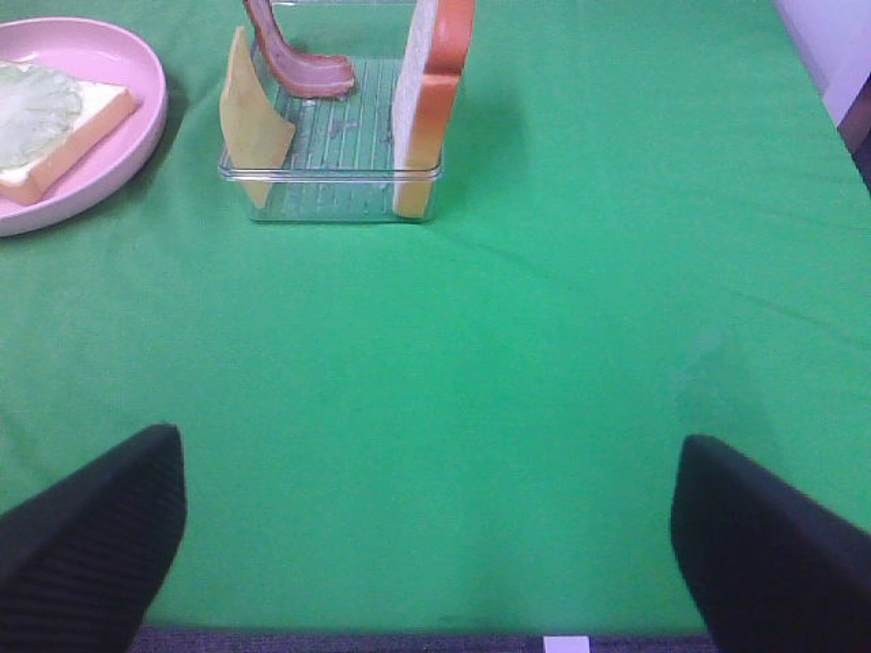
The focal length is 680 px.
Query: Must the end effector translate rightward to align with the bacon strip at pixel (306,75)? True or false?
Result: False.
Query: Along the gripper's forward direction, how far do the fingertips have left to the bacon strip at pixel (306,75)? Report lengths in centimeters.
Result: Around 43.4 centimeters.
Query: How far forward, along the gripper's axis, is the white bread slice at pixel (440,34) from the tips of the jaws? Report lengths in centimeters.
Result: Around 26.6 centimeters.
